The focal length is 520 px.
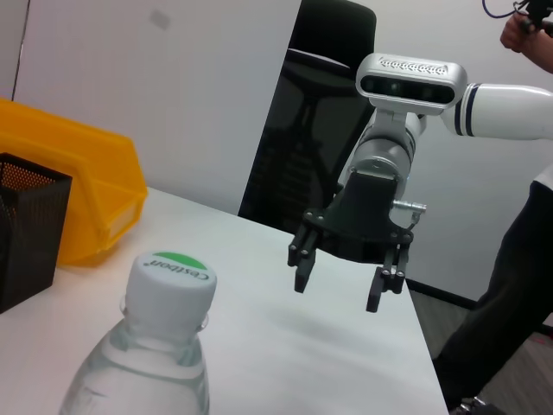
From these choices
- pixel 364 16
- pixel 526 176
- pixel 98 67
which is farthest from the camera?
pixel 526 176

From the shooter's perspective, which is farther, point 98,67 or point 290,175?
point 290,175

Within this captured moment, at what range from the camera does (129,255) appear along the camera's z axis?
0.60m

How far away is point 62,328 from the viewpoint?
0.44 m

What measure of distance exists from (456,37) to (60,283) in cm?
220.4

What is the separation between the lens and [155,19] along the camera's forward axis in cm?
80.4

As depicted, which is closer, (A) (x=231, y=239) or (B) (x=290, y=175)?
(A) (x=231, y=239)

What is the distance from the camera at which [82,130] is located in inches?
23.92

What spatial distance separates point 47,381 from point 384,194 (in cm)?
29.3

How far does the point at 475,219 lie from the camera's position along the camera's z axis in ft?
8.61

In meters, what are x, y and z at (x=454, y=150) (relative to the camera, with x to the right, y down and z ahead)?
(0.871, -0.283, 2.513)

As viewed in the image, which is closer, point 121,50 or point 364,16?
point 121,50

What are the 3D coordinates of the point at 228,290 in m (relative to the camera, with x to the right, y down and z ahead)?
(-0.047, 0.091, 0.590)

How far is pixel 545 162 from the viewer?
2.57 meters

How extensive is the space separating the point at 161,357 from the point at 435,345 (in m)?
2.28

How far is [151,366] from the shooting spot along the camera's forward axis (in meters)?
0.19

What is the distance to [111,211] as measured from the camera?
0.62 meters

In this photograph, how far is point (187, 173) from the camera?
0.88m

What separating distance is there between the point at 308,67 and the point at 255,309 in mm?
1287

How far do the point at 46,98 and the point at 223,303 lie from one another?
0.49 meters

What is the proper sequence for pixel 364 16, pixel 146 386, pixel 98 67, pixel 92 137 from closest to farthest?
1. pixel 146 386
2. pixel 92 137
3. pixel 98 67
4. pixel 364 16

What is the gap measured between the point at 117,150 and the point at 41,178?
0.488 ft

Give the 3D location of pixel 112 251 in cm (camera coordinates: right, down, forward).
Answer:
(-17.9, 4.7, 60.1)
